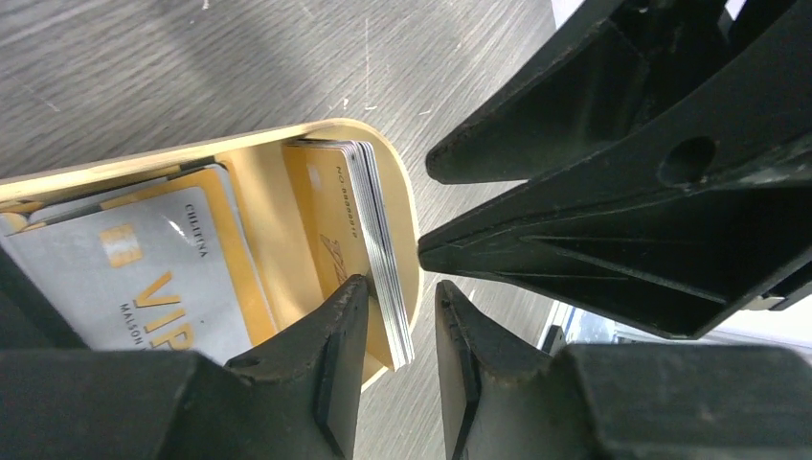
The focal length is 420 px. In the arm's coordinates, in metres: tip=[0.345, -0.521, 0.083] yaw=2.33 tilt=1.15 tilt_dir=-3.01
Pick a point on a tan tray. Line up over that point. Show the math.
Tan tray: pixel (278, 259)
Spot straight below the gripper: (317, 272)
Gap right in the image ≈ -0.015 m
Gap up in the image ≈ 0.006 m
Image right, in the arm's axes = (cos(yaw), sin(yaw)) = (cos(2.33), sin(2.33)) = (-0.688, 0.725)
Image up, in the arm's axes = (-sin(yaw), cos(yaw)) = (-0.725, -0.688)
Move = gap right × image right + gap up × image up = -0.015 × (-0.688, 0.725) + 0.006 × (-0.725, -0.688) = (0.006, -0.015) m
Goal = tip + move = (0.345, -0.521) + (0.006, -0.015) = (0.351, -0.536) m
Length of the move = √(0.006² + (-0.015)²) = 0.016 m
Lined up before moving (within 0.02 m)? 0.016 < 0.02, so yes
